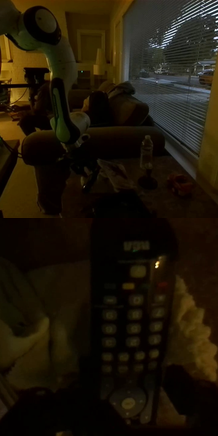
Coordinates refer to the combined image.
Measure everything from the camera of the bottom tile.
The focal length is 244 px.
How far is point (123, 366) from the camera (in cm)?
14.3
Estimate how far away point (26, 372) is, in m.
0.14
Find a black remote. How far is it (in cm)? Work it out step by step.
Position in the image: (133, 321)
Edges: (91, 318), (169, 322)
Span in pixels = √((169 - 91)² + (322 - 318)²) = 78 px
Actual span ≈ 4.4 cm
Distance = focal length × actual span / span in pixels = 244 × 4.4 / 78 = 13.8 cm
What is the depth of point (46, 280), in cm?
18.7
